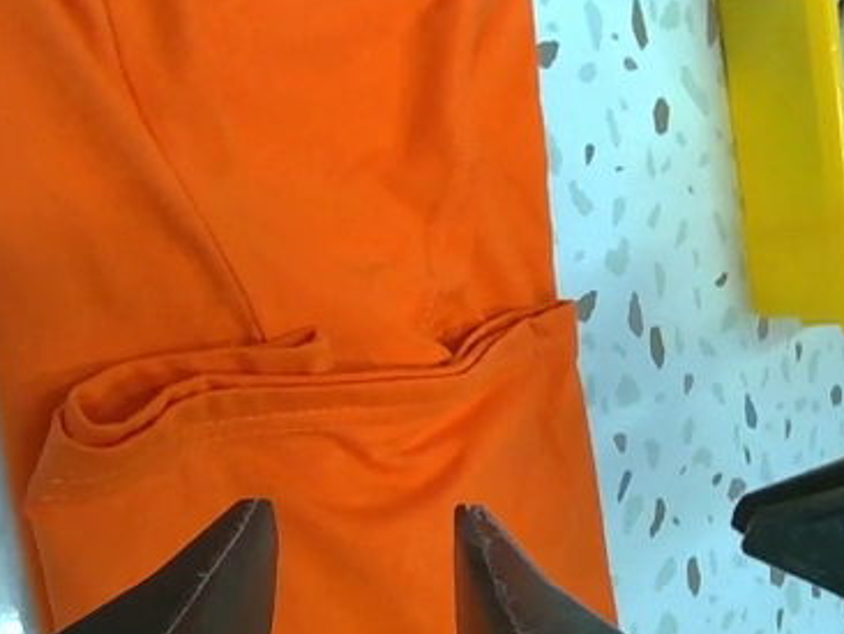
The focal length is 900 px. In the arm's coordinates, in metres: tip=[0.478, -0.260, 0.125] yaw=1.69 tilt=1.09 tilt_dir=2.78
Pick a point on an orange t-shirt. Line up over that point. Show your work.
Orange t-shirt: at (224, 42)
Spot straight below the gripper: (100, 486)
Gap right in the picture ~ 0.034 m
Gap up in the picture ~ 0.124 m
Picture right, in the arm's axes = (cos(yaw), sin(yaw)) = (cos(1.69), sin(1.69)) = (-0.119, 0.993)
Picture up, in the arm's axes = (-sin(yaw), cos(yaw)) = (-0.993, -0.119)
Move = gap right * picture right + gap up * picture up = 0.034 * (-0.119, 0.993) + 0.124 * (-0.993, -0.119) = (-0.127, 0.019) m
New position = tip + move = (0.478, -0.260) + (-0.127, 0.019) = (0.351, -0.241) m
Distance to move = sqrt((-0.127)**2 + 0.019**2) = 0.128 m
Lined up before the move (within 0.02 m)? 0.128 >= 0.02, so no
